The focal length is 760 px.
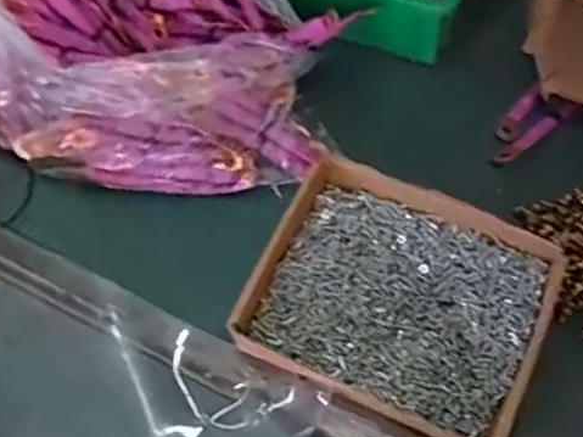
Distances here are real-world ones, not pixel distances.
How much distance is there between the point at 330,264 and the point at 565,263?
5.91 inches

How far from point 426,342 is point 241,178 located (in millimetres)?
181

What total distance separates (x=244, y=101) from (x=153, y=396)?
211 mm

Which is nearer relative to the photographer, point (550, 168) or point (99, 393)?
point (99, 393)

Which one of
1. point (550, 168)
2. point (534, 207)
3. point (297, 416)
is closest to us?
point (297, 416)

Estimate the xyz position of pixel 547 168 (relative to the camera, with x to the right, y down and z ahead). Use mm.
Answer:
(201, -39, 591)

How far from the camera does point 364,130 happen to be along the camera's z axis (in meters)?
0.73

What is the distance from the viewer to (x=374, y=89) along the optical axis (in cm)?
67.7

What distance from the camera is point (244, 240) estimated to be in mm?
575

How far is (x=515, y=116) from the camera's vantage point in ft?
1.91

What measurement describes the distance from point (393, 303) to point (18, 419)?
24.8cm

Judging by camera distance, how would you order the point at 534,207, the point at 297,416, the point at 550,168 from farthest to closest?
the point at 550,168 > the point at 534,207 > the point at 297,416

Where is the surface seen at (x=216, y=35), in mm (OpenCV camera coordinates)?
(-58, -140, 586)

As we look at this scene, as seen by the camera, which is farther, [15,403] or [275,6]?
[275,6]

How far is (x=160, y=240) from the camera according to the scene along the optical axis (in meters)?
0.59

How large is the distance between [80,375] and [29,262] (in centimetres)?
10.0

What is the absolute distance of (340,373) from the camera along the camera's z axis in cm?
46.0

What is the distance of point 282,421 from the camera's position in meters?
0.47

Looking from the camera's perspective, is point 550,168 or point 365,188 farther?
point 550,168

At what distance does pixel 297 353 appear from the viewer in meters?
0.47

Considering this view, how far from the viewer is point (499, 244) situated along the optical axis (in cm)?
49.9

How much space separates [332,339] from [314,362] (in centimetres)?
1.9

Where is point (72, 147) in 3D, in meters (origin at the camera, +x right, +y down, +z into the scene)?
(-0.155, -0.050, 0.543)
